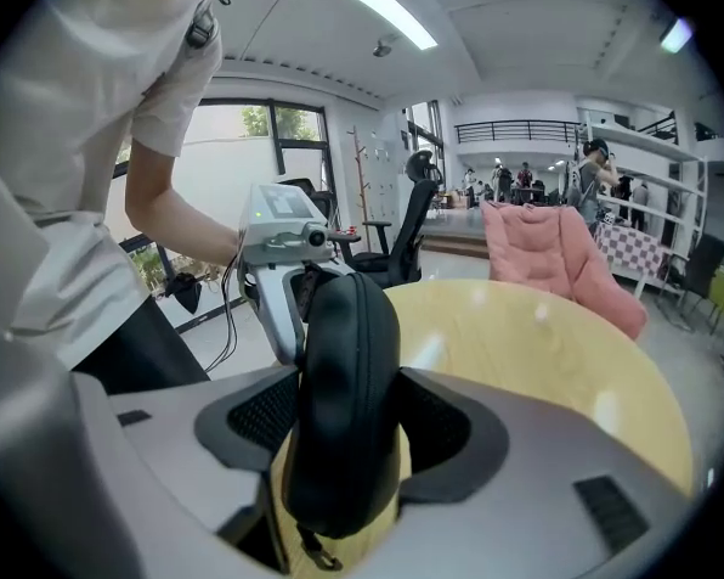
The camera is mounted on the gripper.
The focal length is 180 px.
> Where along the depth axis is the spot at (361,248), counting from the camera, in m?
roughly 2.554 meters
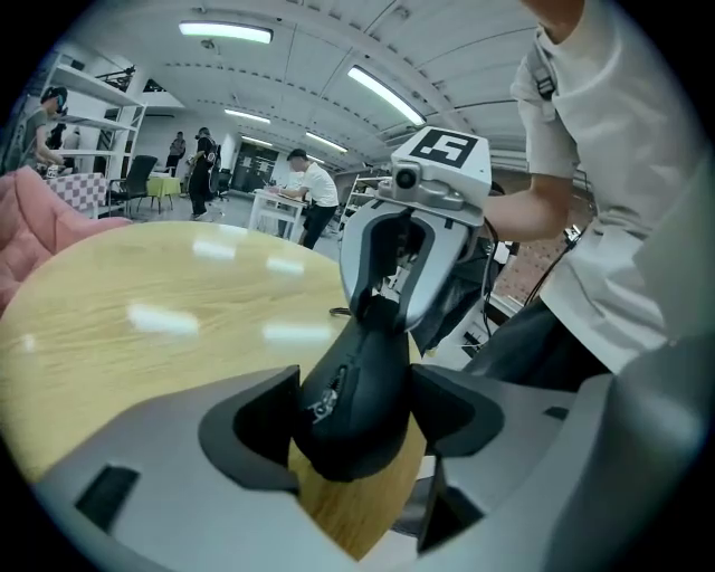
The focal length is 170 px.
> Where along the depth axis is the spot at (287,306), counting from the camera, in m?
roughly 0.210 meters
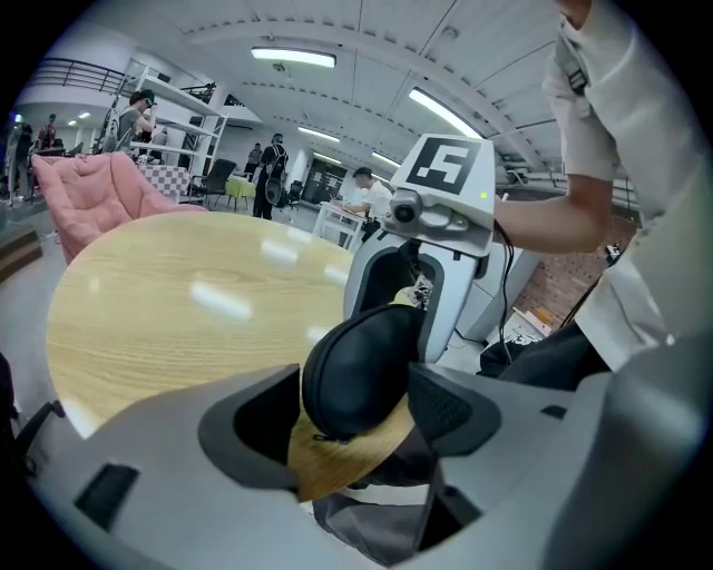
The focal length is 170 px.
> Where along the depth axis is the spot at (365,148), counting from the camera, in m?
roughly 4.236 meters
